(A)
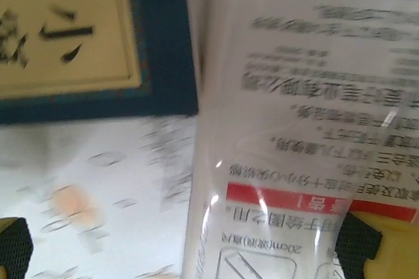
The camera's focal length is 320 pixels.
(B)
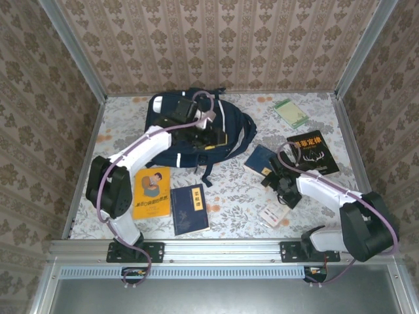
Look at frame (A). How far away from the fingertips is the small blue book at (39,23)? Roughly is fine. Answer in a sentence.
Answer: The separation between the fingertips and the small blue book at (39,23) measures 70 millimetres.
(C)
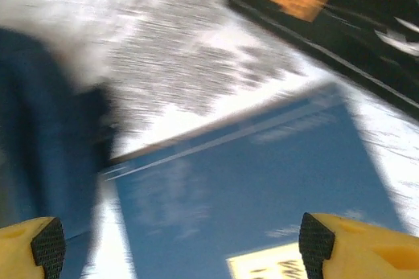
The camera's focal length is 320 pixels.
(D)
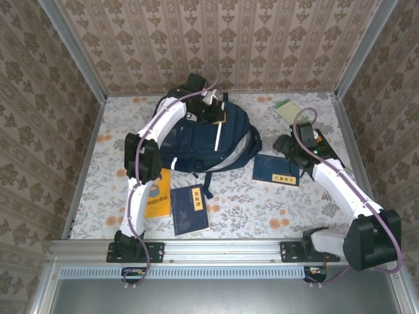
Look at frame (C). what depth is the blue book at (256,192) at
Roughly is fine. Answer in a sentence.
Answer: In camera coordinates, the blue book at (256,192) has a depth of 210 millimetres.
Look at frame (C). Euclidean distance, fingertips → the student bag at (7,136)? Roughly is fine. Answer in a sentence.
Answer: Measured at the fingertips, my distance to the student bag at (7,136) is 177 millimetres.
